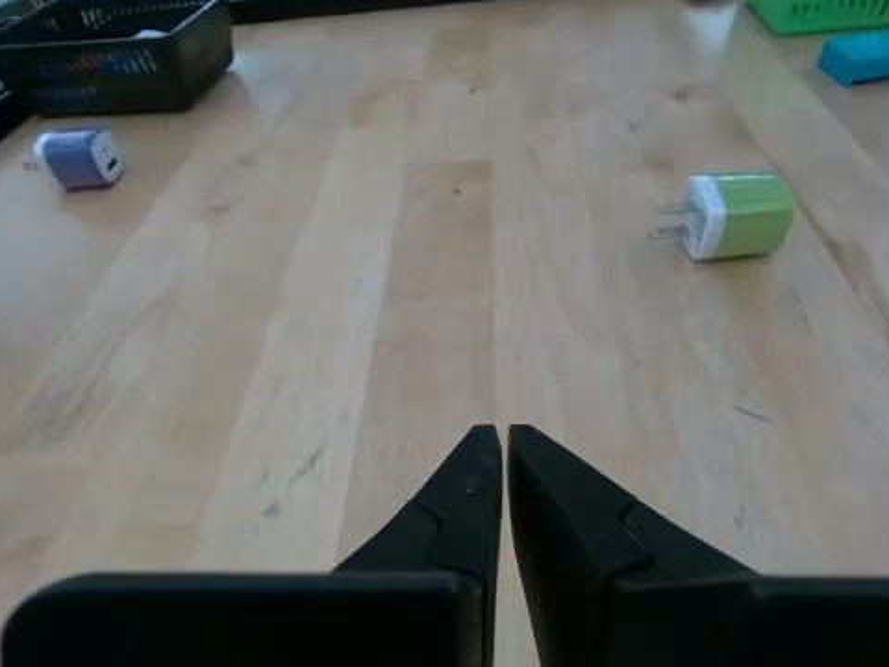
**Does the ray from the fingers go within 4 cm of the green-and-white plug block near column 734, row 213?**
No.

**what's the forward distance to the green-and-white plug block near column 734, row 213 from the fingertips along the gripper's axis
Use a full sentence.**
The forward distance from the fingertips along the tool axis to the green-and-white plug block near column 734, row 213 is 5.2 in.

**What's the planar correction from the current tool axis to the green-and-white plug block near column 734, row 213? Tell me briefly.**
Move the gripper 3.9 in right and 0.9 in up.

